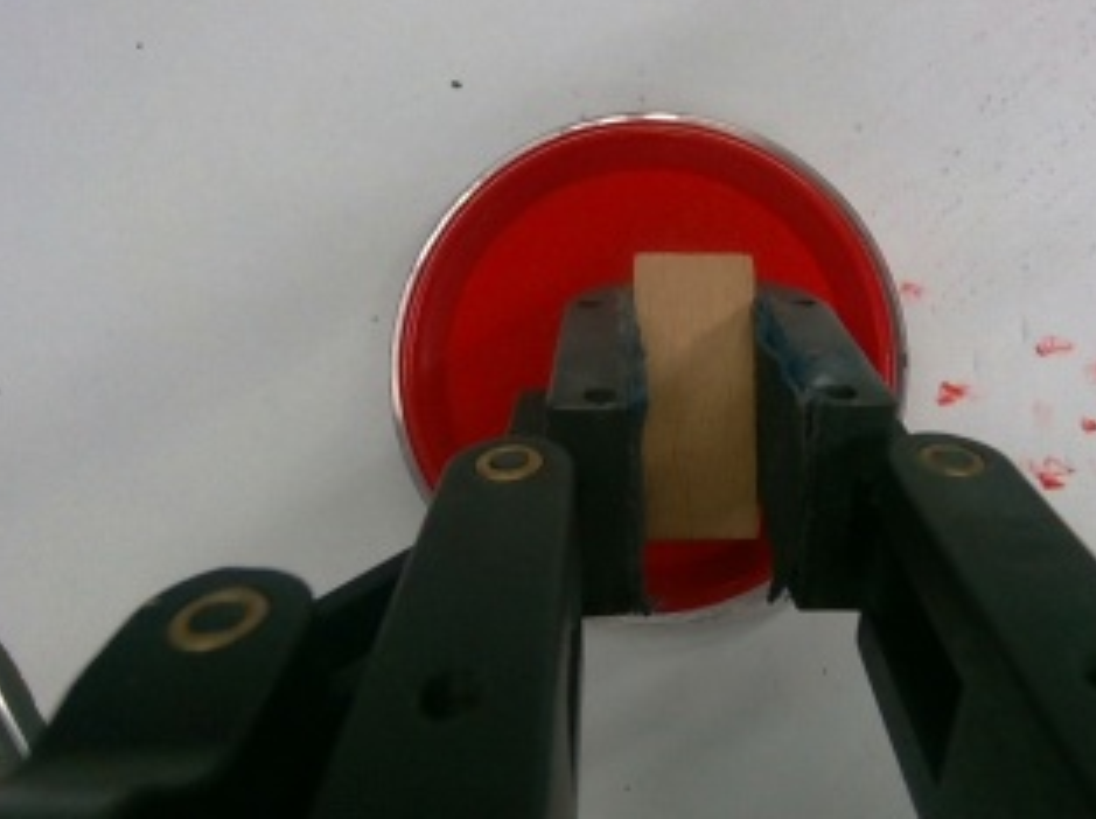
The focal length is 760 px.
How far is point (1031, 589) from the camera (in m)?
0.060
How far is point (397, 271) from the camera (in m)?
0.135
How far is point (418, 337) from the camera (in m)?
0.119
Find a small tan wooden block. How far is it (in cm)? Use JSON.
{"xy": [695, 285], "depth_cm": 10.2}
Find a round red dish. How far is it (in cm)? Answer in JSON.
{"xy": [632, 183], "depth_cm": 12.0}
